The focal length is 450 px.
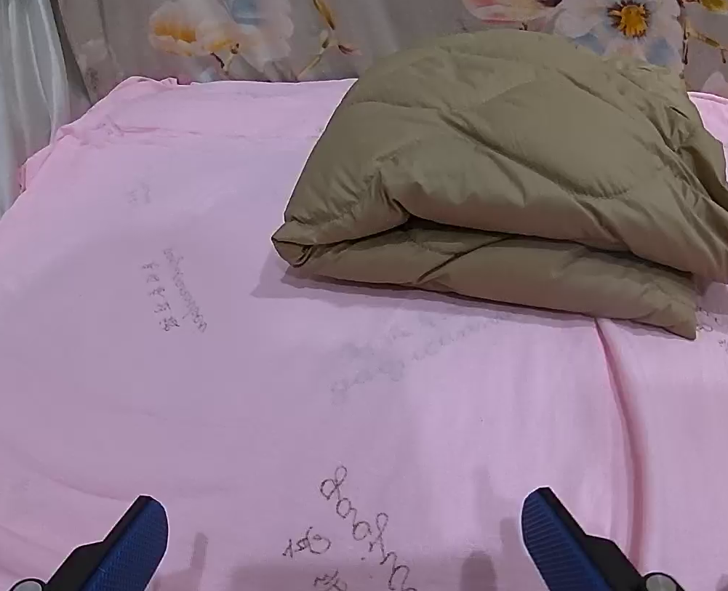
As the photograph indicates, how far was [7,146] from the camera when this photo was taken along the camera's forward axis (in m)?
0.503

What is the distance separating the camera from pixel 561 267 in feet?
0.623

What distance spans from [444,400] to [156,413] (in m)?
0.124

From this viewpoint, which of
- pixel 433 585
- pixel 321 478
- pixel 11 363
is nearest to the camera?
pixel 433 585

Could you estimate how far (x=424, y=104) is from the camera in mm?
227

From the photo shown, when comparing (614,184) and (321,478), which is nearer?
(321,478)

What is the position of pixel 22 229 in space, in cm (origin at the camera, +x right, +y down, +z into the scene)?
(-40.3, -9.7, 41.7)

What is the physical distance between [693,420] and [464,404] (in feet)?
0.332

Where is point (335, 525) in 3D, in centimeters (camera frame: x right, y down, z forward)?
(-0.9, 7.3, 13.0)

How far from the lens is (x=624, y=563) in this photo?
67 mm

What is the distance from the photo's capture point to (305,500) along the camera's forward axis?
13.9cm

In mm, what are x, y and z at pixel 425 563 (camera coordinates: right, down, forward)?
(19, 79, 116)

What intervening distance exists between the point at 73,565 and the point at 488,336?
180 millimetres

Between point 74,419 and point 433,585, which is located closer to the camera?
point 433,585

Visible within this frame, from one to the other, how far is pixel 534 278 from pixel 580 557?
0.459 ft

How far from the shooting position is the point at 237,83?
0.682 meters

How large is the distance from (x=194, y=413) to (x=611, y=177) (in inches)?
8.37

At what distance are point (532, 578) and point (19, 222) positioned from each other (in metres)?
0.617

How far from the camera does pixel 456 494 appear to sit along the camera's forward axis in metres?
0.135

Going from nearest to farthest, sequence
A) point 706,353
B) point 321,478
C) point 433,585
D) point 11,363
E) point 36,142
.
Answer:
point 433,585, point 321,478, point 706,353, point 11,363, point 36,142

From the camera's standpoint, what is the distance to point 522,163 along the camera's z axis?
0.191m

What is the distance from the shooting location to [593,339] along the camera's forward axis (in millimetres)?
186

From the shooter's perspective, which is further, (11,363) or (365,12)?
(365,12)
